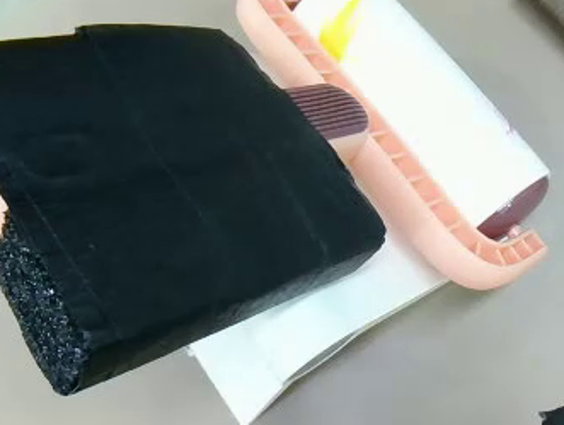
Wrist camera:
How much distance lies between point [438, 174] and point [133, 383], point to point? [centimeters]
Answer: 15.6 centimetres
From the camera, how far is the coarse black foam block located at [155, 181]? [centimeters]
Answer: 12.2 centimetres
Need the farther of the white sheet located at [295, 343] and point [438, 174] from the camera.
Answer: point [438, 174]
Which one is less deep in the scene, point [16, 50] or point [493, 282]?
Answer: point [16, 50]
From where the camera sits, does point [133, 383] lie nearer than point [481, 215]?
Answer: no
